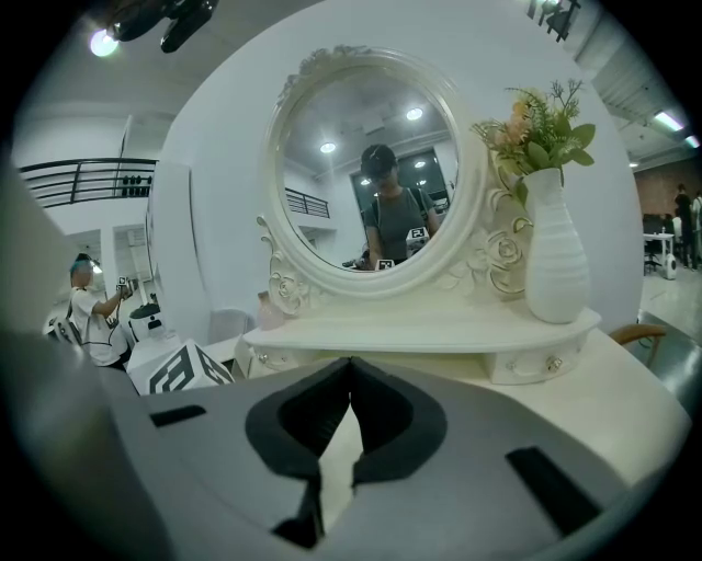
the spot at pixel (325, 322) distance to camera (centimetres): 39.8
more distant of the spot at pixel (326, 252) / the spot at pixel (389, 361): spot at pixel (326, 252)
distance from camera to the spot at pixel (240, 227) (centimetres): 56.3
the spot at pixel (455, 158) camera distance (centimetres): 24.8
3D dist the spot at pixel (325, 322) to the spot at pixel (389, 361) (centimetres): 17.6
